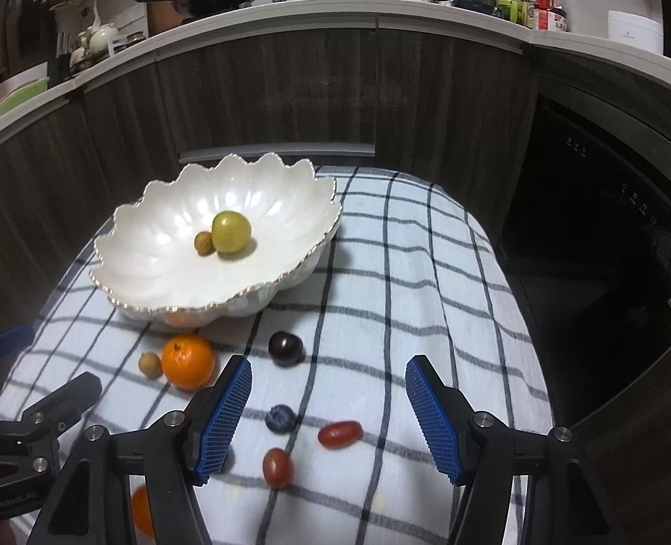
<question>Depth of the surface at 366,53 from the viewer (millimeters)?</question>
<answer>542</answer>
<question>What's the distance to the surface at 483,135 from the camera position (millimeters)?</question>
<answer>634</answer>
<question>Estimate the camera's range to the surface at 494,443. [millimeters]</question>
<answer>62</answer>
<question>Where along the depth axis is the surface at 529,344, counting from the camera (millimeters)?</question>
<answer>220</answer>
